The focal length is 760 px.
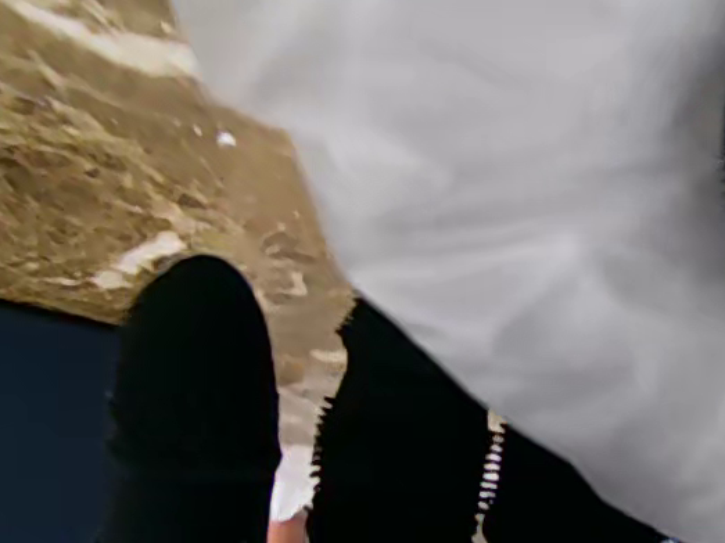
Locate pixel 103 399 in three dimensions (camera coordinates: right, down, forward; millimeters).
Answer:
(-64, 34, 209)

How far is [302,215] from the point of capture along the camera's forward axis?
15.3 cm

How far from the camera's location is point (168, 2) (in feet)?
0.336

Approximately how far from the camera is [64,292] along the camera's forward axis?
0.202 m

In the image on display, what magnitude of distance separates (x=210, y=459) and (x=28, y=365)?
120 millimetres

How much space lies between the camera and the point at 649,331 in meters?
0.088

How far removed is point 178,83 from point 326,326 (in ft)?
0.335

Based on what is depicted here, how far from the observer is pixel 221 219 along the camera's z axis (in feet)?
0.517

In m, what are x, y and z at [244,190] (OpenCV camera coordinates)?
(-0.020, -0.014, 0.146)

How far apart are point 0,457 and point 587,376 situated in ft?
0.498

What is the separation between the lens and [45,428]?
0.650ft

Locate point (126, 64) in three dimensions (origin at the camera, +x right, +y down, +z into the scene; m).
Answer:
(-0.031, -0.028, 0.116)

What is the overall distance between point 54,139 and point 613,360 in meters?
0.096

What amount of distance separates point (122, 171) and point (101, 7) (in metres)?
0.042

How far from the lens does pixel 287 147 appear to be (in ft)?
0.432

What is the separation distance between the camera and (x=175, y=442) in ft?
0.325

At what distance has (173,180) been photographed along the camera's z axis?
14.5 centimetres
